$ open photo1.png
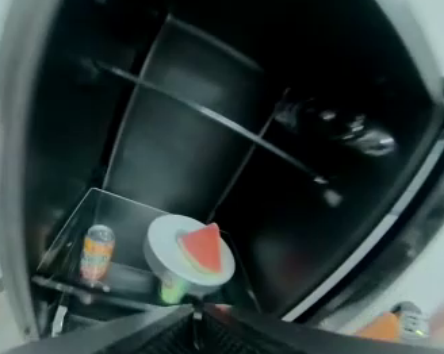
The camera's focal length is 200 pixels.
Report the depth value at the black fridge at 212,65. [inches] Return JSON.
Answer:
{"result_in": 14.7}
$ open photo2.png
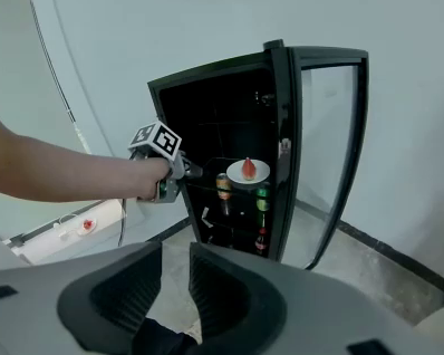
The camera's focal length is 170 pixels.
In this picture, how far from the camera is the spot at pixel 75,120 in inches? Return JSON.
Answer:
{"result_in": 22.8}
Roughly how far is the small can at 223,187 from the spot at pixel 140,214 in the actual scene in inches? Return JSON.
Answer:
{"result_in": 23.6}
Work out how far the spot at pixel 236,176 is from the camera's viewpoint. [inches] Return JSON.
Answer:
{"result_in": 24.4}
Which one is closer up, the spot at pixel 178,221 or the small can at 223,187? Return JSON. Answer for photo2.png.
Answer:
{"result": "small can at 223,187"}
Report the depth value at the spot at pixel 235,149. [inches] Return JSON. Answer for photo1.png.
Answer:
{"result_in": 17.9}
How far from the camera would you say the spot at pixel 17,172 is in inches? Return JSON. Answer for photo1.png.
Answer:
{"result_in": 4.0}
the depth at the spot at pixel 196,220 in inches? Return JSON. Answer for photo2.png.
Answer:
{"result_in": 29.4}
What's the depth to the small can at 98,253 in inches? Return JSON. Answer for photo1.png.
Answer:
{"result_in": 13.4}
